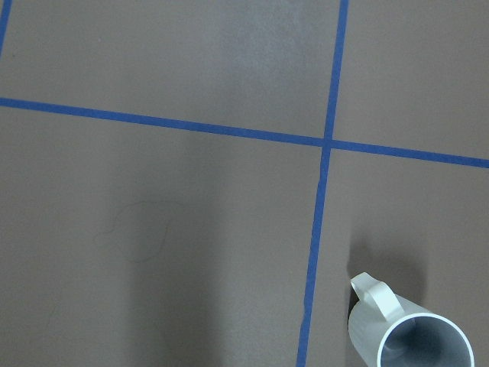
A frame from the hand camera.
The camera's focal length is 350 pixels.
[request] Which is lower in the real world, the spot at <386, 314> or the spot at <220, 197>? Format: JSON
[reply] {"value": "spot at <220, 197>"}
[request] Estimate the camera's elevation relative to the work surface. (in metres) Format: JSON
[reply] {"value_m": 0.402}
